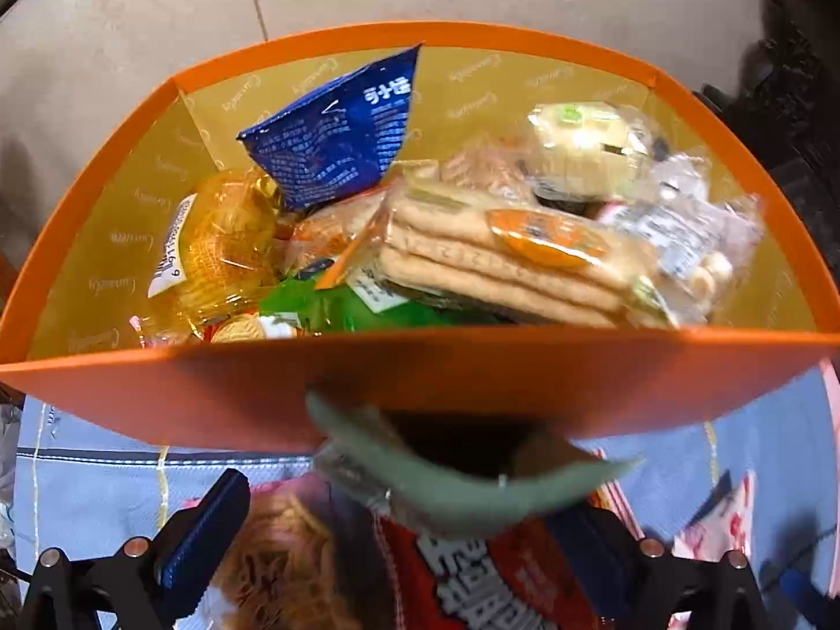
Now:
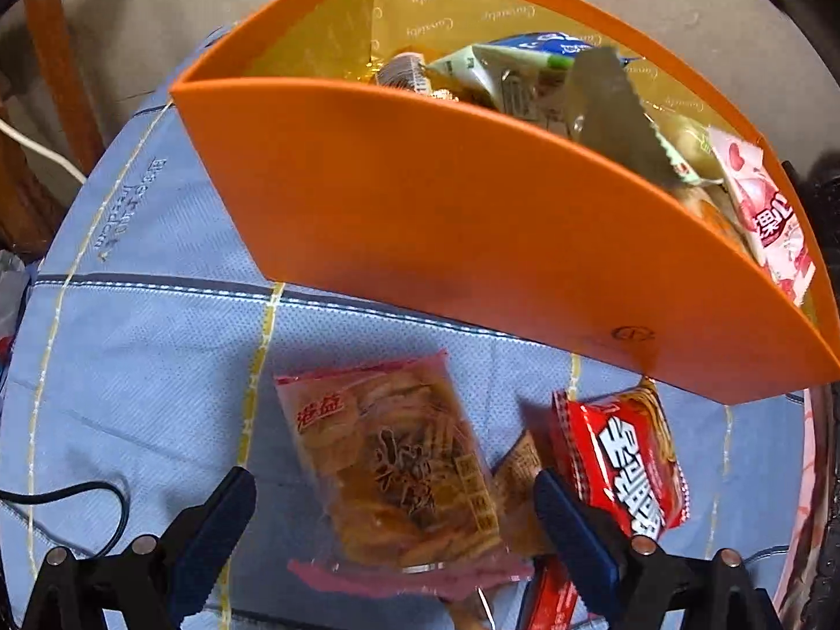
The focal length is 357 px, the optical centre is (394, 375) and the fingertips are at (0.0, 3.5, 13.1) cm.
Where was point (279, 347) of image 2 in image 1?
[175, 502]
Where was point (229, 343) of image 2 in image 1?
[143, 503]
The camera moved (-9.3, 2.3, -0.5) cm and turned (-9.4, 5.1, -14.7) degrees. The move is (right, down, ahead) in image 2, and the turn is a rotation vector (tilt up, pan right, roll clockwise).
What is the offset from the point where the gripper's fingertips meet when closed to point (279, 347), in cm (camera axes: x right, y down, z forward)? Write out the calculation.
Same point in image 1: (175, 502)
Lens distortion: too large to triangulate
Depth ≈ 15.9 cm
Right of the camera ≈ -5.3 cm
Down from the camera ≈ -1.3 cm
From the fingertips = (right, down, depth) - fingertips = (-5.3, -1.3, 15.9) - (0.0, 3.5, 13.1) = (-5.3, -4.8, 2.8) cm
Would the fingertips close on that exact spot? no
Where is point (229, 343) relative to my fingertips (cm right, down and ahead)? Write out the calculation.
Same point in image 1: (143, 503)
Lens distortion: too large to triangulate
Depth ≈ 15.7 cm
Right of the camera ≈ -7.9 cm
Down from the camera ≈ -1.5 cm
From the fingertips = (right, down, depth) - fingertips = (-7.9, -1.5, 15.7) - (0.0, 3.5, 13.1) = (-7.9, -5.0, 2.6) cm
Would the fingertips close on that exact spot? no
